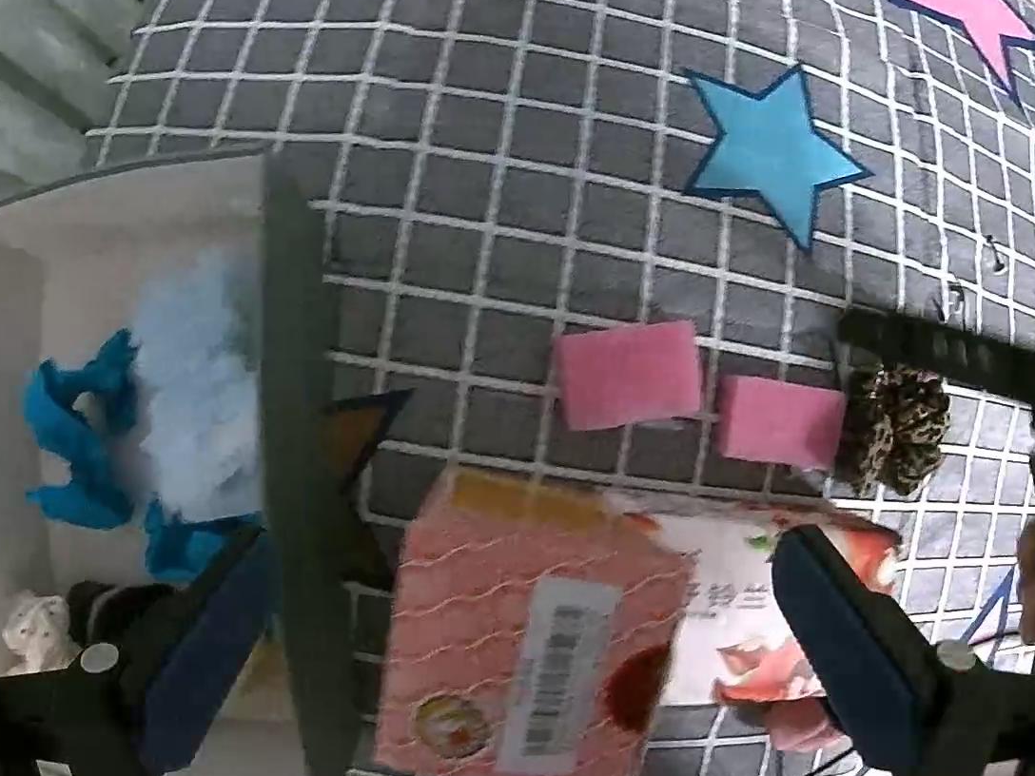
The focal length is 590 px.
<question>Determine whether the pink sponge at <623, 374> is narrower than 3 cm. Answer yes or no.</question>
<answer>No</answer>
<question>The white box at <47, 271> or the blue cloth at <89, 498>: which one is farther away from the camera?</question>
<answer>It's the white box.</answer>
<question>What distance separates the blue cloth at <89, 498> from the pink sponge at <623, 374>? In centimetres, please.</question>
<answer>Best guess: 27.5 cm.</answer>
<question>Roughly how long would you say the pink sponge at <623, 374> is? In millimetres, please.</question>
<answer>It measures roughly 71 mm.</answer>
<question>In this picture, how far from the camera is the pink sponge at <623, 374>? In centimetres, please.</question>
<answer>It's about 28.0 cm away.</answer>
